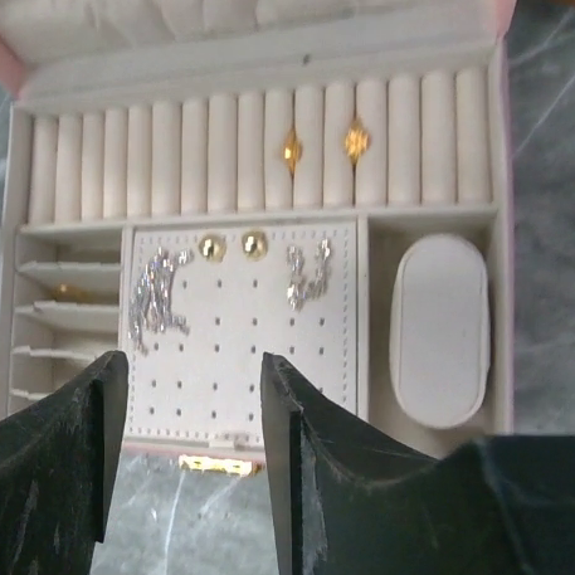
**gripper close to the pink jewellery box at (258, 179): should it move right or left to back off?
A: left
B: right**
A

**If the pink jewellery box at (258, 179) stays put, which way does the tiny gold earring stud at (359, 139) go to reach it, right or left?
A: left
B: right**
A

